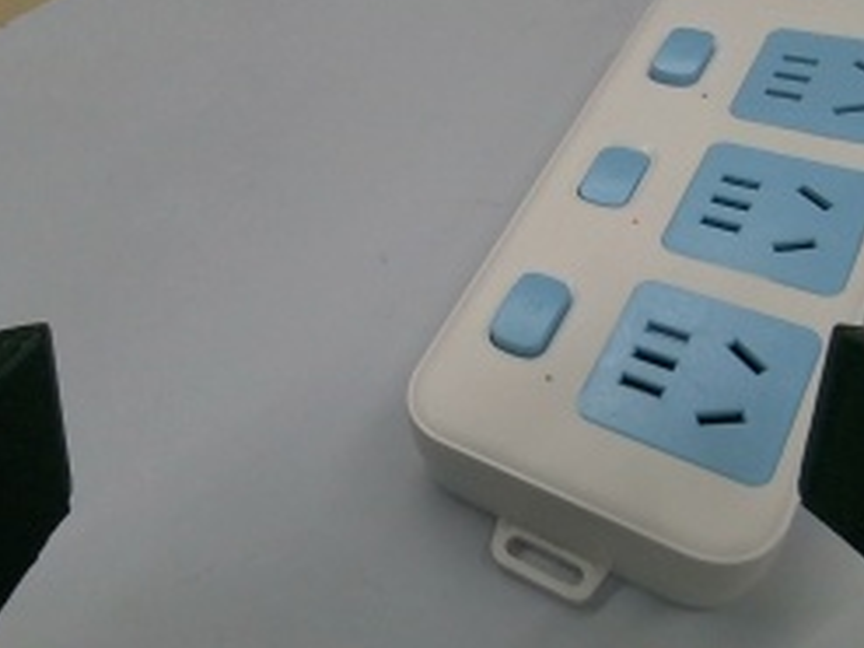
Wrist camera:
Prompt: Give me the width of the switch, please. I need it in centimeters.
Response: 1.2

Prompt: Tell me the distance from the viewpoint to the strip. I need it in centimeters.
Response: 15.2

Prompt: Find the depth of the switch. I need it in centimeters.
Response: 15.0

